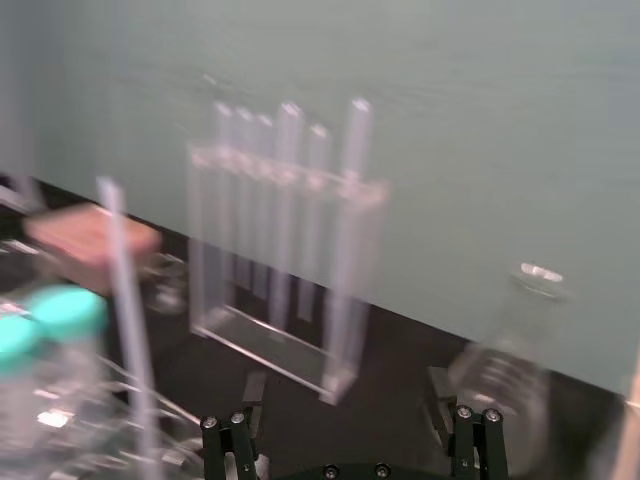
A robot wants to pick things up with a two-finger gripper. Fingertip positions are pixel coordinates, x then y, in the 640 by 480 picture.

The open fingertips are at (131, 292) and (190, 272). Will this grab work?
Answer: Yes

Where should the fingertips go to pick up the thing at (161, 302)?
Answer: [[138, 292], [194, 284]]

